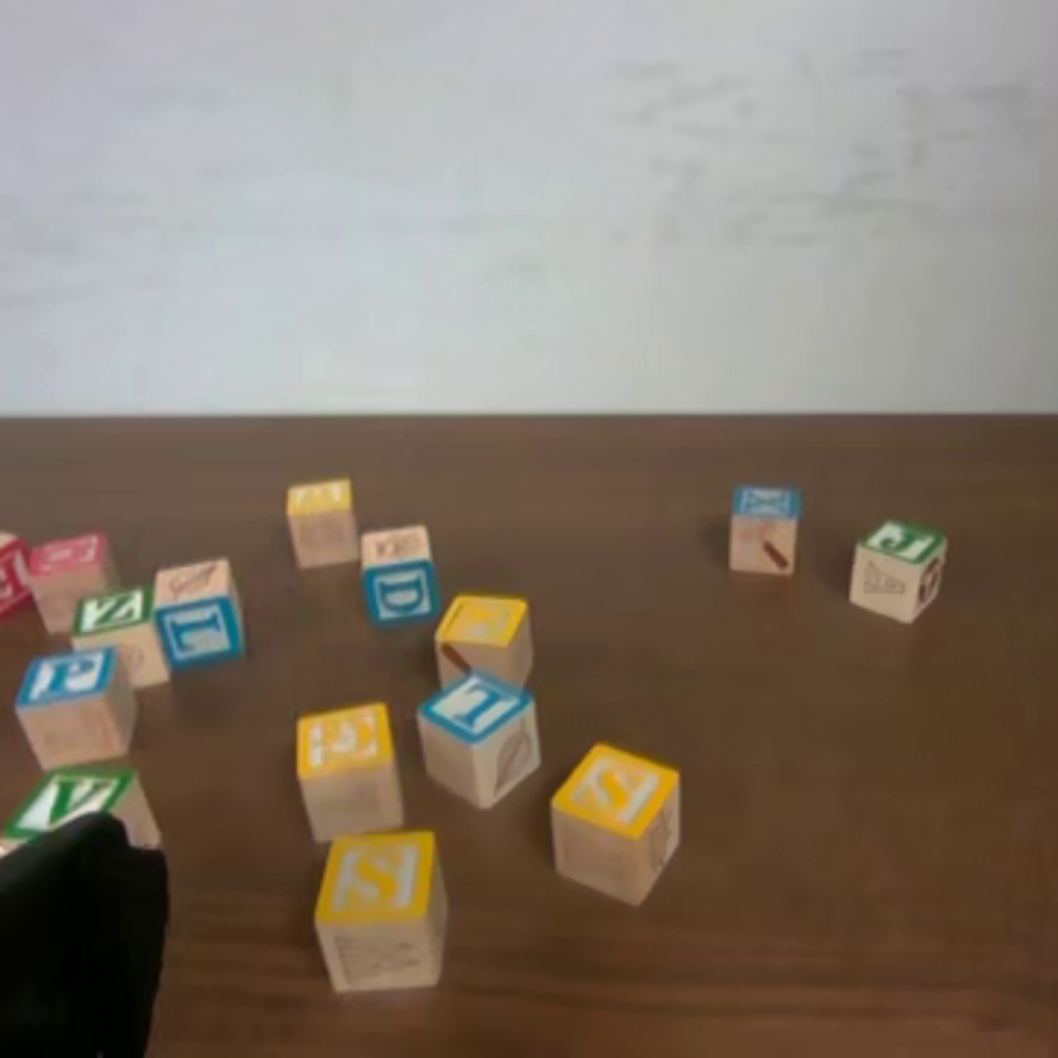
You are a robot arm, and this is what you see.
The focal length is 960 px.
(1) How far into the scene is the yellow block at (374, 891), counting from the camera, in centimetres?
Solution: 26.4
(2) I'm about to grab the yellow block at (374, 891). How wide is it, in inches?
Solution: 1.2
